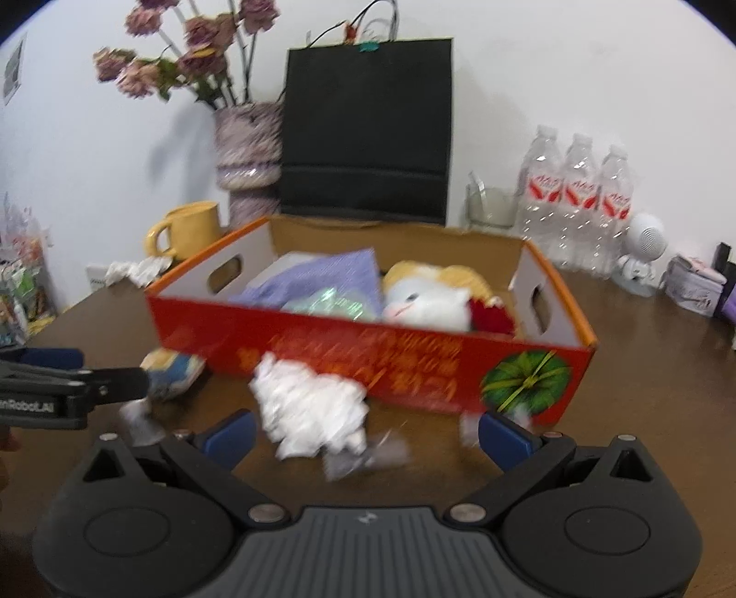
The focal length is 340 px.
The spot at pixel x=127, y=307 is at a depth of 14.1 inches.
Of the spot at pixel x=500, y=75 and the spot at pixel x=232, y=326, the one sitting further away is the spot at pixel x=500, y=75.
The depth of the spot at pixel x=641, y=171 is 15.4 inches.
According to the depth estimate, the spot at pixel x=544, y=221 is 18.0 inches from the camera.
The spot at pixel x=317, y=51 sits 14.6 inches from the camera.
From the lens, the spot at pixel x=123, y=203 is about 29.0 inches away.
